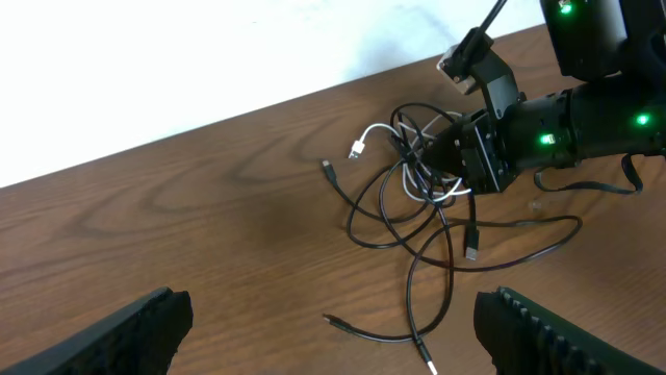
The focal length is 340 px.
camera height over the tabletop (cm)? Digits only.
39.2
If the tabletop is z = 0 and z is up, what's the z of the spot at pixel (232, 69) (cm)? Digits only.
8.4
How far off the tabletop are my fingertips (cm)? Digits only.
29.2
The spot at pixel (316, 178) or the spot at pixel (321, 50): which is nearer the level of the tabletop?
spot at pixel (316, 178)
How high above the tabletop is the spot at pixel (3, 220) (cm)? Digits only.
0.0
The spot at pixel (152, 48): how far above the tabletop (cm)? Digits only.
13.9
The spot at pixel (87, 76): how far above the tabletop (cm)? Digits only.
12.5
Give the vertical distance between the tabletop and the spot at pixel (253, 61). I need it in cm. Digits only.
8.7
